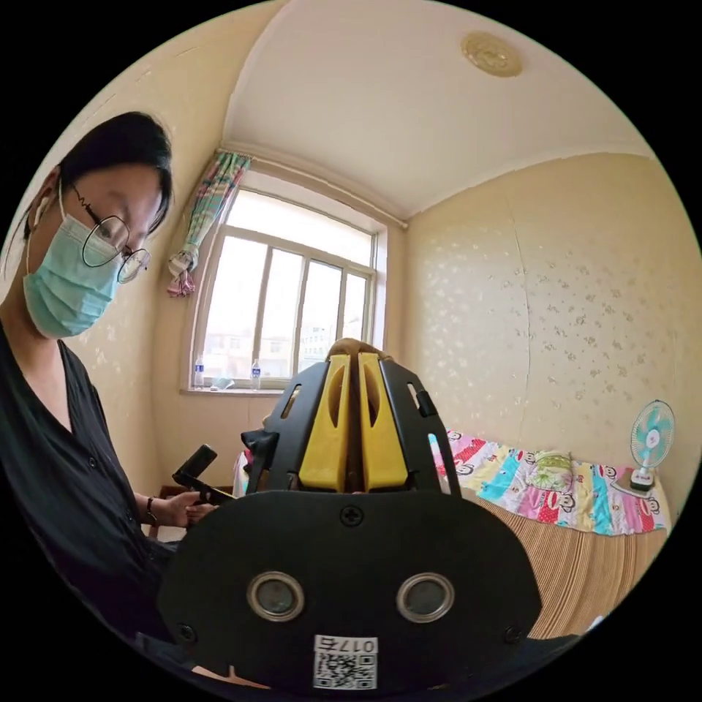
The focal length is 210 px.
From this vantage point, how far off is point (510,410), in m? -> I'd say 1.29 meters.
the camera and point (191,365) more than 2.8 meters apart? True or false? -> False.
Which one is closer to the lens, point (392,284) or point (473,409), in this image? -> Should be point (473,409).
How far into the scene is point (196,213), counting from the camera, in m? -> Approximately 1.12 meters.
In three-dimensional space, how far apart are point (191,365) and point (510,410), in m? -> About 2.52 meters apart.
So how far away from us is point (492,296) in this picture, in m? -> Roughly 1.45 meters from the viewpoint.
